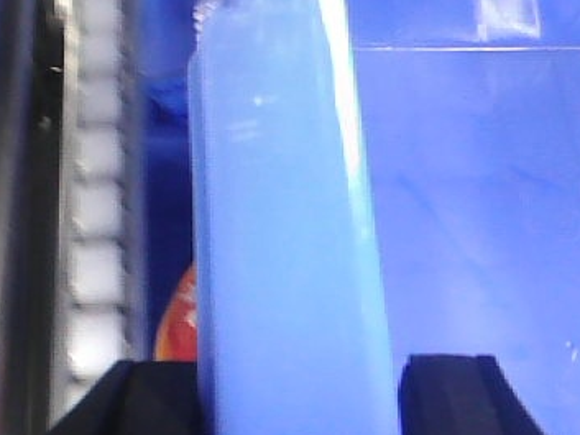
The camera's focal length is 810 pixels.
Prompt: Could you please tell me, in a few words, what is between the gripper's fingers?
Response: A light blue, box-shaped object

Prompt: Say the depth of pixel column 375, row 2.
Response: 310 millimetres

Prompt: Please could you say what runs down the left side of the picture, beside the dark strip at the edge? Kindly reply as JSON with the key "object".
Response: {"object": "a column of whitish, rounded square shapes"}

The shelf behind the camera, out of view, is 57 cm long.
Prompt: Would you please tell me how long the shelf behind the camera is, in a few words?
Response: 57 cm

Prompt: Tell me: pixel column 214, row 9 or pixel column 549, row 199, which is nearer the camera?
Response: Pixel column 214, row 9

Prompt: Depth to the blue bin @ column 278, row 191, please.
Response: 97 millimetres

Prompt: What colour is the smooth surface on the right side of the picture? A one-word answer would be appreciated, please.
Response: Blue

